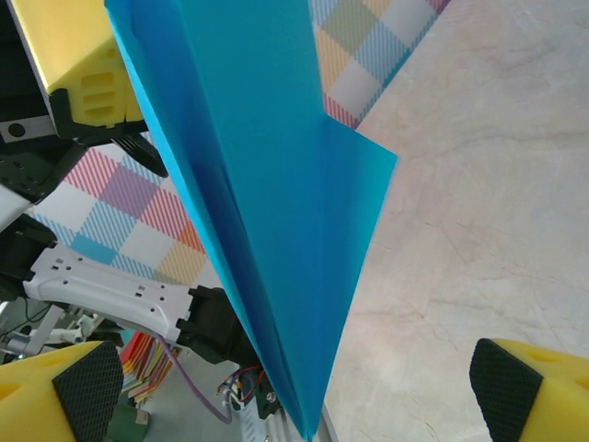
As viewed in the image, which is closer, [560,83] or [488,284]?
[488,284]

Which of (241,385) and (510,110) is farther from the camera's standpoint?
(241,385)

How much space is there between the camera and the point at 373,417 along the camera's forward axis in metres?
0.346

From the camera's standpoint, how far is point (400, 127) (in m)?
0.579

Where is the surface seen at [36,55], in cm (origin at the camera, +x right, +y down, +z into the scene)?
(-7.7, -5.0, 10.9)

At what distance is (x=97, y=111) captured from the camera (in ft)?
0.452

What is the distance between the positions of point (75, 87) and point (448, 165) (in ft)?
1.375

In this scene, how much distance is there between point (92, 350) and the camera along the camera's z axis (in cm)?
8.3

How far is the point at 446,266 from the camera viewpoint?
0.365 meters

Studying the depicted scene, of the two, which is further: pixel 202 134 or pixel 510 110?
pixel 510 110

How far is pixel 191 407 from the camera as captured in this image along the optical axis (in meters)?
0.679

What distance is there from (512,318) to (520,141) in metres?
0.190

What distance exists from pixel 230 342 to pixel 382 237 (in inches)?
9.71

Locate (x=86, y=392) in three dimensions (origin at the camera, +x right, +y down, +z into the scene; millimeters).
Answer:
(-45, 38, 80)

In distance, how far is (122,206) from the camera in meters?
0.733

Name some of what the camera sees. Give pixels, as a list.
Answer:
- paper (276, 184)

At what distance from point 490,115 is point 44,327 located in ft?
3.219

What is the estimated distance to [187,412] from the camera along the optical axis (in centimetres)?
68.5
